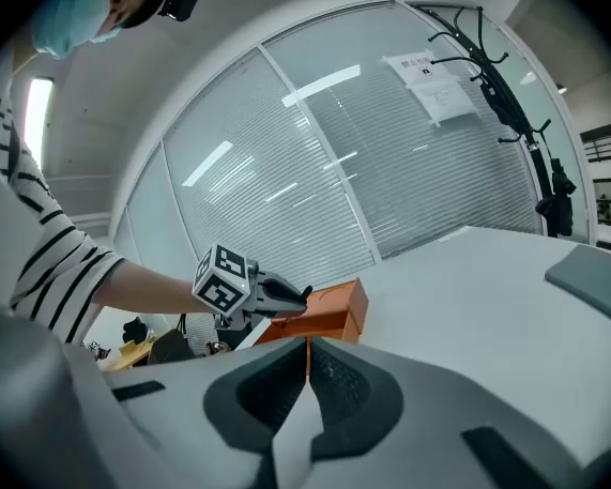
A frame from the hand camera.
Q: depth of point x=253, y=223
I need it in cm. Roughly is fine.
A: 88cm.
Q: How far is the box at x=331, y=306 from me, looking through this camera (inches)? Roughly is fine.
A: 14in.
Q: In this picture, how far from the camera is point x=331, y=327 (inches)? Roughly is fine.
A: 14in.
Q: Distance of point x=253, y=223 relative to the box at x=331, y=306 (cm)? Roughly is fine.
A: 68cm.
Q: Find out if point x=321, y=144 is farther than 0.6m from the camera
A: Yes.
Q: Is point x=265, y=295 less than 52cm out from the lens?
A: Yes.
